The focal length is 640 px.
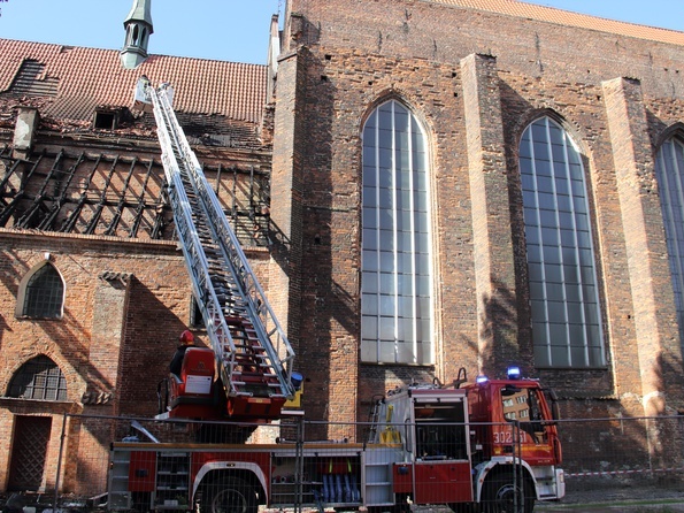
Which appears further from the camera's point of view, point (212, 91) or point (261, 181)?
point (212, 91)

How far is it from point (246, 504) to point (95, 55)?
22.7 metres

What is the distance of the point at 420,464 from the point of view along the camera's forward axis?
875cm

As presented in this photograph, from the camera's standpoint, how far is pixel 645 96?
1883 centimetres

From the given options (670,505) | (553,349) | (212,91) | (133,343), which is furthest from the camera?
(212,91)

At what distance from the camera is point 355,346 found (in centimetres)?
1432

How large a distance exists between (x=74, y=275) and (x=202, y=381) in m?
6.13

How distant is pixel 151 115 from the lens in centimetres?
2074

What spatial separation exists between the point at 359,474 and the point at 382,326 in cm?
660

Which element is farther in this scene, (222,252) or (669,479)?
(669,479)

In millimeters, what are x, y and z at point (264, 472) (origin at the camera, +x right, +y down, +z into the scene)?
(-990, 2768, 8152)

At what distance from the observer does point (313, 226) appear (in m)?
15.0

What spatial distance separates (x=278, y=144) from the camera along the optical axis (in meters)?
15.3

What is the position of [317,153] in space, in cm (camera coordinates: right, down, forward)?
(-59, -253, 1562)

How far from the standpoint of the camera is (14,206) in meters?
15.3

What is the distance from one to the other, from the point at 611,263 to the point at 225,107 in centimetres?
1389

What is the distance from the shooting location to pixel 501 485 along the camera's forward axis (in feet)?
29.7

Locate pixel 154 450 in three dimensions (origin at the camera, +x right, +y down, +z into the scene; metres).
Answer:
(-2.33, 2.41, 7.86)

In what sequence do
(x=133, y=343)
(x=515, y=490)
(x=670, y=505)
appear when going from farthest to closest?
(x=133, y=343), (x=670, y=505), (x=515, y=490)

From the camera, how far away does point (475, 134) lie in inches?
645

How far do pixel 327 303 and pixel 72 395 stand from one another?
5662mm

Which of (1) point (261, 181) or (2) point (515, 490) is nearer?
(2) point (515, 490)

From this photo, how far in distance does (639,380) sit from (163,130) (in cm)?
1383
